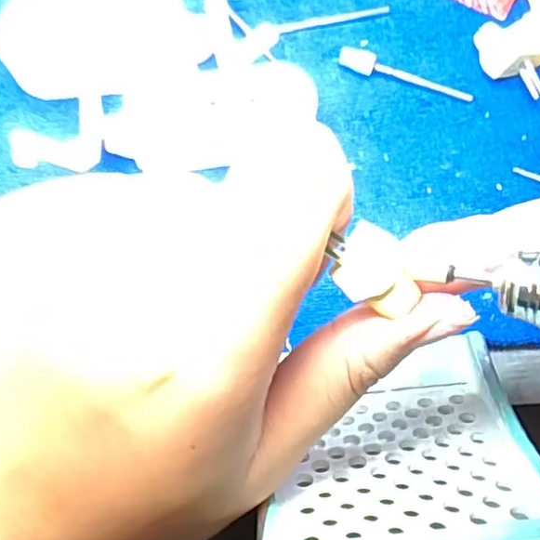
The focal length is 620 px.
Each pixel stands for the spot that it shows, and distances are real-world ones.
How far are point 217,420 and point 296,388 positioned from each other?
0.081 feet

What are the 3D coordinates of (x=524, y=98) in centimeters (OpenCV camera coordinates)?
(9.1, -6.0, 22.4)

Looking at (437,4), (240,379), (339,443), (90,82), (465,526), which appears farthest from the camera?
(437,4)

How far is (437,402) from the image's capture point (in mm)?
183

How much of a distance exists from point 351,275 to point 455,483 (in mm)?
67

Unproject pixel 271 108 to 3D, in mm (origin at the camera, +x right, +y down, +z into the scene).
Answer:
(1, -53, 213)

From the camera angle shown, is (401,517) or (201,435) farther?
(401,517)

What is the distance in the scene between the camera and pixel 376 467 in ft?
0.521

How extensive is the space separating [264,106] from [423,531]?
0.143 m

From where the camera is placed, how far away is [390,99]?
229mm

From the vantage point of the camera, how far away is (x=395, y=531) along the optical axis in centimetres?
13.8

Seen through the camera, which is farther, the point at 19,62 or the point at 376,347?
the point at 19,62

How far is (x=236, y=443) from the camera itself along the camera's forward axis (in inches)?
4.71

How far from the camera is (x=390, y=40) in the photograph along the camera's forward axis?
0.238 metres

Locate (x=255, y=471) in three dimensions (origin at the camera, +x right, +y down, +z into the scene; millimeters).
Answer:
(-3, 44, 132)

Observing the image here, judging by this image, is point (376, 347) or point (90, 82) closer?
point (376, 347)

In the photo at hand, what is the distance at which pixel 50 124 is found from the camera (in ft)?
0.759

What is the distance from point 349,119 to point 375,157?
1.7cm

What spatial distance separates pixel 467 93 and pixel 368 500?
0.496 ft

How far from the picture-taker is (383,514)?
14.3cm

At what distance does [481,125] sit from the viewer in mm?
225

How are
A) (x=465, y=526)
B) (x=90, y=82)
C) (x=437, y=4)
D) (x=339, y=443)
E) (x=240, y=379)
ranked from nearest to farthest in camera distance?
(x=240, y=379) < (x=465, y=526) < (x=339, y=443) < (x=90, y=82) < (x=437, y=4)

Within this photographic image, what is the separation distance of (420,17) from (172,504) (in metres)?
0.198
